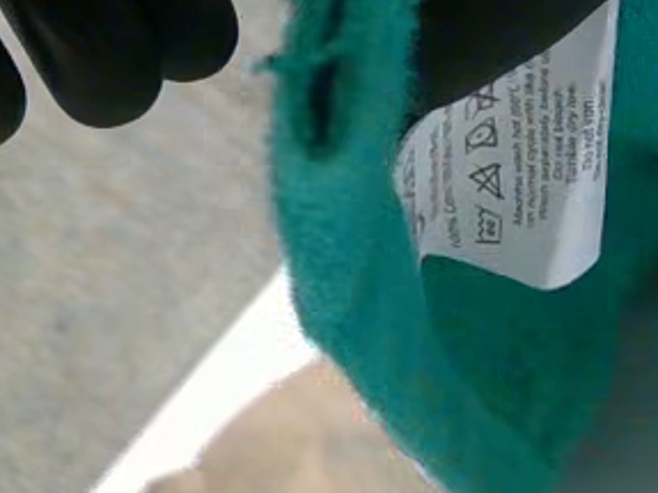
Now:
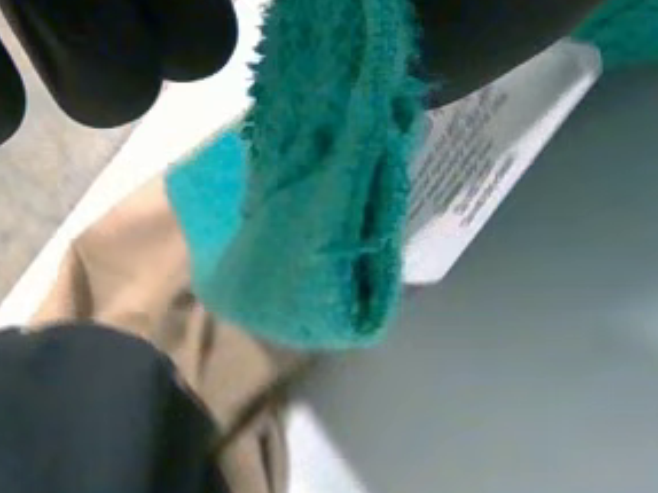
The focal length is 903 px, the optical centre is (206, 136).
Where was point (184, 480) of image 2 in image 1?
out of view
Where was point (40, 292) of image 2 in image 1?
out of view
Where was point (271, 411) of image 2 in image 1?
out of view
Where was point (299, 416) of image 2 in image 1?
out of view
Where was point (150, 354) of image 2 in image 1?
out of view
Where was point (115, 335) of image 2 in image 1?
out of view
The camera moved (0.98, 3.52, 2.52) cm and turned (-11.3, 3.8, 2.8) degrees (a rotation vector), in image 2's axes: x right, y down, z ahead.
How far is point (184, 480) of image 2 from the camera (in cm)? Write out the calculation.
Same point in image 1: out of view, so can't triangulate
Depth ≈ 26.0 cm
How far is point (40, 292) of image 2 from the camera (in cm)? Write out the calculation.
Same point in image 1: out of view, so can't triangulate
Depth ≈ 61.7 cm
